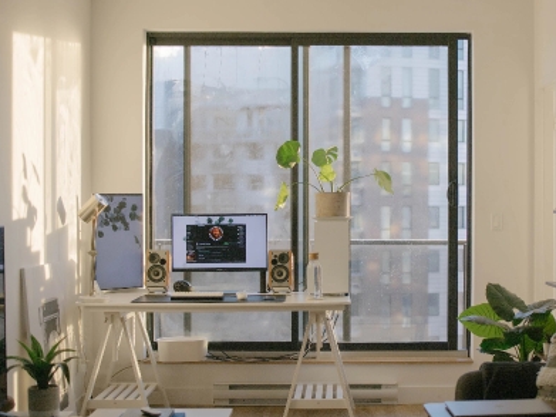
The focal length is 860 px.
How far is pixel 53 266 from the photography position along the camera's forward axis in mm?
4973

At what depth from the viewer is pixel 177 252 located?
557 cm

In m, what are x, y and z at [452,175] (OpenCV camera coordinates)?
(1.21, -0.23, 5.90)

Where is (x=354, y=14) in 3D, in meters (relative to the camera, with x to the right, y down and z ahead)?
(0.52, -1.30, 5.80)

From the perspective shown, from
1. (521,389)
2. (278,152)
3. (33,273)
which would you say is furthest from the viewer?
(278,152)

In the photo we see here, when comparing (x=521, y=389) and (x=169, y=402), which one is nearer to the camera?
(x=521, y=389)

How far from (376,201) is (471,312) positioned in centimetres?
136

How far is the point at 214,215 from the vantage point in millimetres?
5536

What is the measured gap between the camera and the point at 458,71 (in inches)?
234

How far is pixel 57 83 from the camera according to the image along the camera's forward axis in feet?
17.0

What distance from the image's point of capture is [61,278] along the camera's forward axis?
5112 millimetres

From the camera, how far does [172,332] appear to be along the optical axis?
19.9 ft

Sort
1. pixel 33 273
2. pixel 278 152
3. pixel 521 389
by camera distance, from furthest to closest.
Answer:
pixel 278 152 → pixel 33 273 → pixel 521 389

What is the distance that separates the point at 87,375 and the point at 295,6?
277 centimetres

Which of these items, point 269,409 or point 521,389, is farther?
point 269,409

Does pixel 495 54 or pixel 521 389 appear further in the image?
pixel 495 54

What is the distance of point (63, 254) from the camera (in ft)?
17.1

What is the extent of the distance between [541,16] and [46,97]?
3120 mm

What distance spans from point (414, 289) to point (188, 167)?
1.77 m

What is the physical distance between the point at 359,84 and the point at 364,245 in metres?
1.11

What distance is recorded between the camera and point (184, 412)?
12.4 feet

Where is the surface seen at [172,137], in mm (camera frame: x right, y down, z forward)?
(-721, -489, 6046)

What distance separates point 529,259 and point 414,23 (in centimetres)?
177
